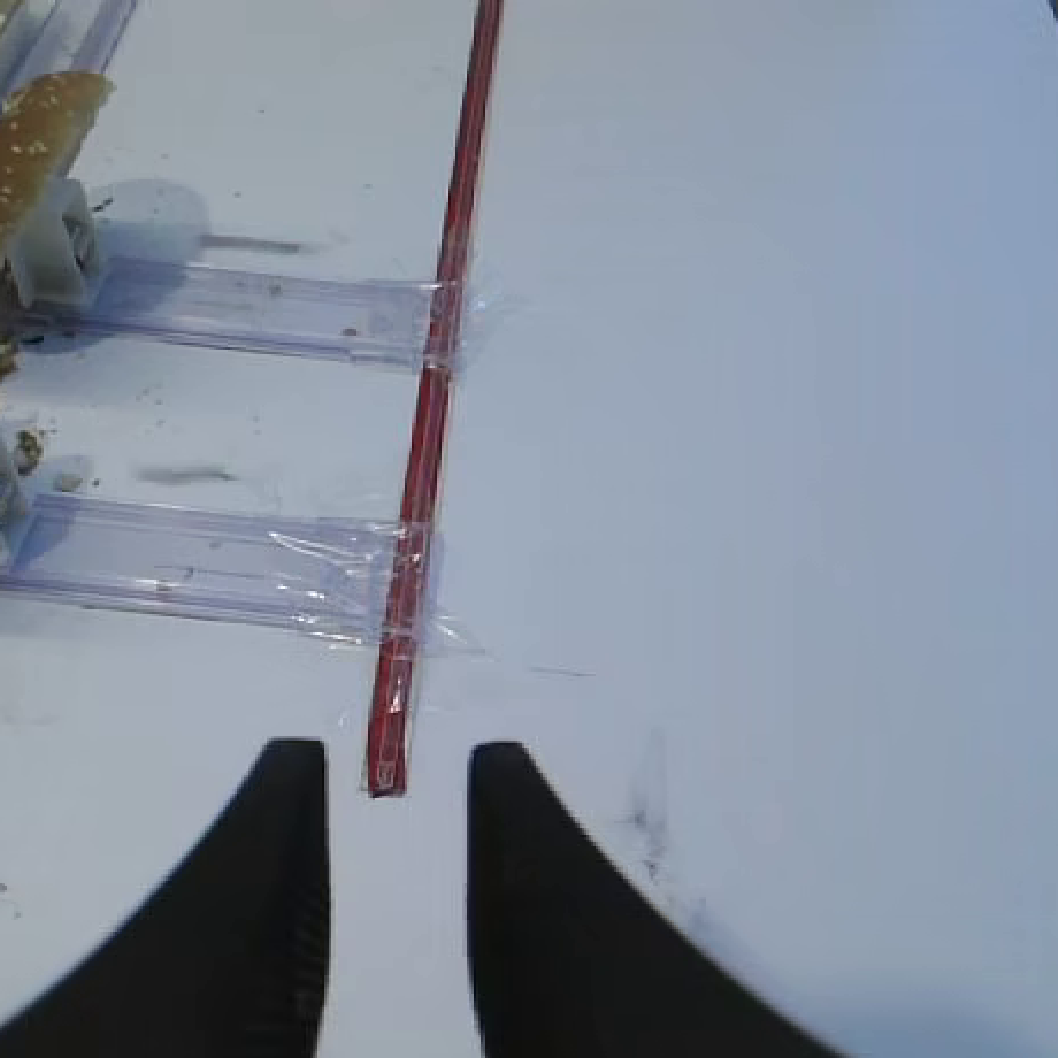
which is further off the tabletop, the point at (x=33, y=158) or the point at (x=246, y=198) The point at (x=33, y=158).
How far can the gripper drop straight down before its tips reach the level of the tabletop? 16.8 centimeters.
